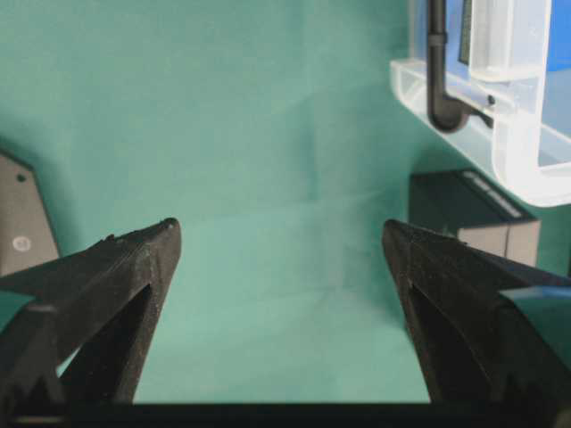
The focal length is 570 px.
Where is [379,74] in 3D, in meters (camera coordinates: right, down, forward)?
(0.069, -0.090, 0.377)

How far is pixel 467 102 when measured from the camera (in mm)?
264

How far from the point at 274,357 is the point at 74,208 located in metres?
0.199

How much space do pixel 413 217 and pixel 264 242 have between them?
11.1cm

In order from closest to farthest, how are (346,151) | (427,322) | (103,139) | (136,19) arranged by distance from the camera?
1. (427,322)
2. (136,19)
3. (103,139)
4. (346,151)

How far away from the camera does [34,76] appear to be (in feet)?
1.123

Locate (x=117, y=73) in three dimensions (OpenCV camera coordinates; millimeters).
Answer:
(-98, -84, 349)

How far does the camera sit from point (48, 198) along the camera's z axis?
37.5 cm

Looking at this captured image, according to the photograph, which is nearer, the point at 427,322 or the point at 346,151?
the point at 427,322

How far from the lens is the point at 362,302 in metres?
0.455

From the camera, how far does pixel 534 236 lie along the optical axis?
344 mm

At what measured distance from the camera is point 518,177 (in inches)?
9.44

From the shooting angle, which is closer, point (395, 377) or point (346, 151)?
point (346, 151)

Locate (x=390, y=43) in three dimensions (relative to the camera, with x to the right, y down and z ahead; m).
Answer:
(0.074, -0.108, 0.369)

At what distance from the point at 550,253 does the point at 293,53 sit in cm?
27.4

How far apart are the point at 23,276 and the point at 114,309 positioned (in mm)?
19

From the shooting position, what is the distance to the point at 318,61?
367mm

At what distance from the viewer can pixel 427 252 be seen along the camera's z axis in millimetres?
127

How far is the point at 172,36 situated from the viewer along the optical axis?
1.133ft

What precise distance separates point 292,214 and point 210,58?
0.409ft

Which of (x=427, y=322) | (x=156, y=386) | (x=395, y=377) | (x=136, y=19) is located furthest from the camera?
(x=395, y=377)

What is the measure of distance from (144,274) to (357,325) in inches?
13.80

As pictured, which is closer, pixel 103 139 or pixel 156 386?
pixel 103 139
